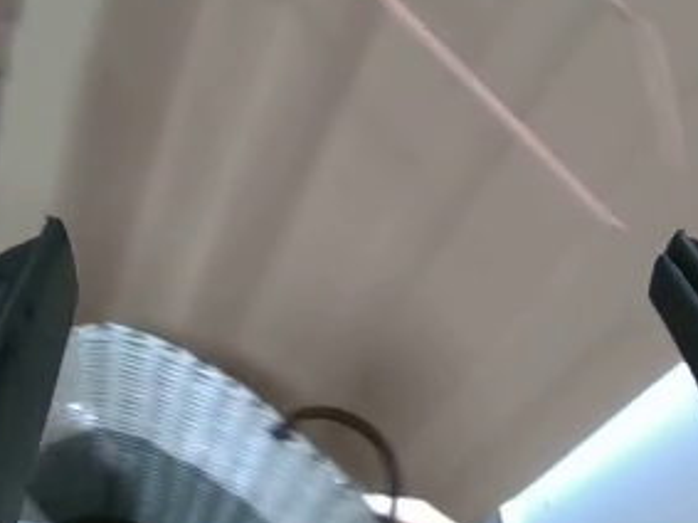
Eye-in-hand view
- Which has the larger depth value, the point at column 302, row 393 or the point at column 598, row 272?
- the point at column 302, row 393
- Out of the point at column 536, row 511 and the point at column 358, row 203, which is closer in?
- the point at column 358, row 203
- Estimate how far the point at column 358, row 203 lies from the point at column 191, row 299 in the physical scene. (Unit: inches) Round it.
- 10 inches
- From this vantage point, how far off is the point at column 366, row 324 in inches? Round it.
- 39 inches
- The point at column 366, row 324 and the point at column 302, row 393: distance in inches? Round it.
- 7 inches
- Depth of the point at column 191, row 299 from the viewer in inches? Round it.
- 37 inches
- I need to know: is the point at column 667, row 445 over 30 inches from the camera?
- yes
